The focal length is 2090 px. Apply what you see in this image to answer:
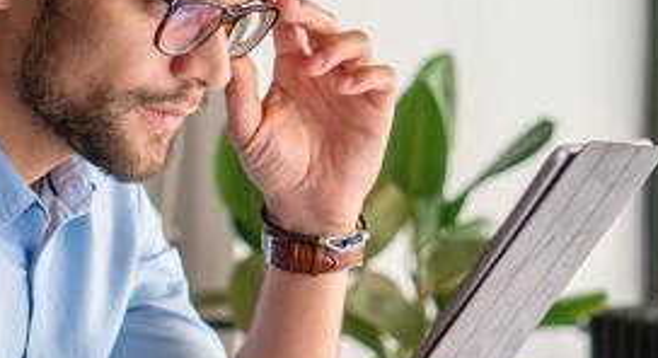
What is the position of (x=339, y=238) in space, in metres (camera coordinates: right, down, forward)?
(0.01, 0.05, 1.78)

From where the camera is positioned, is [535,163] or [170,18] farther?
[535,163]

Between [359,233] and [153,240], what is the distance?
7.7 inches

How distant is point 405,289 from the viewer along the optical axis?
3.77 meters

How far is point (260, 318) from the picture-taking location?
1790 millimetres

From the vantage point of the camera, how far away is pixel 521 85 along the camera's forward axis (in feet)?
12.5

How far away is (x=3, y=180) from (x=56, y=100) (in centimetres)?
8

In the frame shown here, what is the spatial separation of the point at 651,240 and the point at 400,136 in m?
0.86

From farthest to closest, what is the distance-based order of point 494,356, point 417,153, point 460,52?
1. point 460,52
2. point 417,153
3. point 494,356

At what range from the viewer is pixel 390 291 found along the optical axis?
323 cm

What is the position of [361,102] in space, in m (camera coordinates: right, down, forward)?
(0.03, -0.06, 1.76)

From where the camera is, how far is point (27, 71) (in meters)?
1.58

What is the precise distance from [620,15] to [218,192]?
92 cm

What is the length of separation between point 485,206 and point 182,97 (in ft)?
7.30

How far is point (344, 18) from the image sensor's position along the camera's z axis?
3.72 m

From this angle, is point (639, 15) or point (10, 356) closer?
point (10, 356)

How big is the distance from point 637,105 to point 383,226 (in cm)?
80

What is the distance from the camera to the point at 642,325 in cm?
346

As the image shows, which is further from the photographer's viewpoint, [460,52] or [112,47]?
[460,52]

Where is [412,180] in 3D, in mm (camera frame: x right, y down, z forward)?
(128, 2, 3220)

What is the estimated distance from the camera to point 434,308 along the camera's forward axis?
351 cm

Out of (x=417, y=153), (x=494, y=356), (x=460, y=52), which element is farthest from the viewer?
(x=460, y=52)

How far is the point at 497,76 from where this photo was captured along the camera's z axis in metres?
3.79
